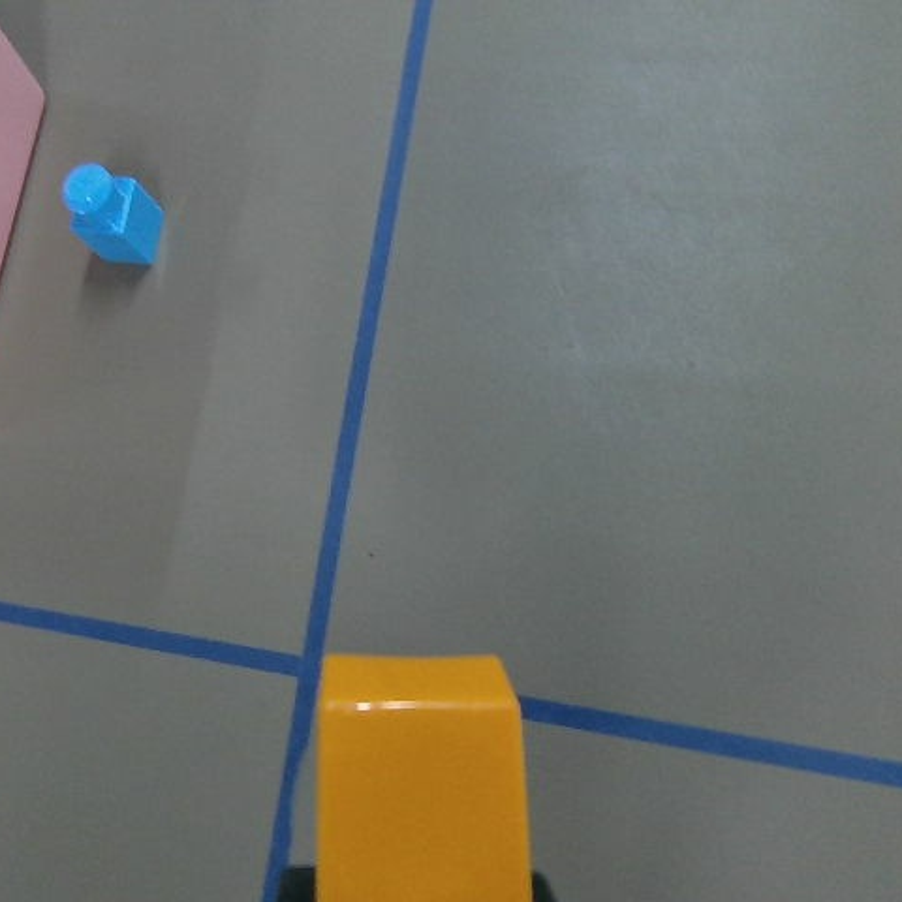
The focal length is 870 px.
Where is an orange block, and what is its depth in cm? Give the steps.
Pixel: (421, 737)
Opposite edges: (318, 778), (523, 778)
Apparent size = 523 - 318 = 205 px
Physical size ≈ 3.3 cm
Distance = focal length · physical size / apparent size = 870 · 3.3 / 205 = 14.0 cm
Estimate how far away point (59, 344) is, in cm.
47.9
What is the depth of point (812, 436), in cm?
38.5
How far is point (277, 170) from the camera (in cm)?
47.4
